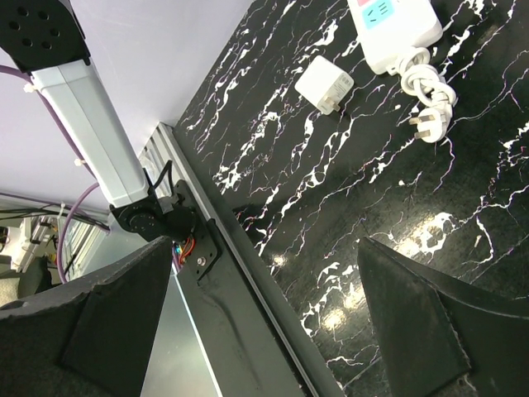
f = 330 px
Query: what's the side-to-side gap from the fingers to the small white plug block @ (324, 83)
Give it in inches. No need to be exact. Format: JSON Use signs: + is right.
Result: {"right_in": 3}
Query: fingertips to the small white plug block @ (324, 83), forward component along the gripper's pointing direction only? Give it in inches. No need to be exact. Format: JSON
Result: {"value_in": 12}
